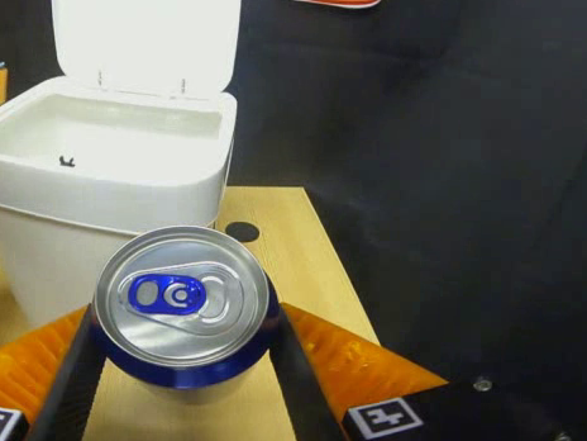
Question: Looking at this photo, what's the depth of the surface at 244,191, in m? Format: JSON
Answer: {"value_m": 0.742}

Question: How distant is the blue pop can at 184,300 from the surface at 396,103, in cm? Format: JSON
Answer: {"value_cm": 58.7}

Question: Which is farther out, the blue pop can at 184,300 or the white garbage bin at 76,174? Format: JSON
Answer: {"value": "white garbage bin"}

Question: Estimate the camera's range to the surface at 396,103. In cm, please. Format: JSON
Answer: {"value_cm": 62.3}

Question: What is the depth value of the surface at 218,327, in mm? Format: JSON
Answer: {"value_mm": 125}

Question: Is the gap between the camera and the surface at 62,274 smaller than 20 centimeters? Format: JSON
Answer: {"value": false}

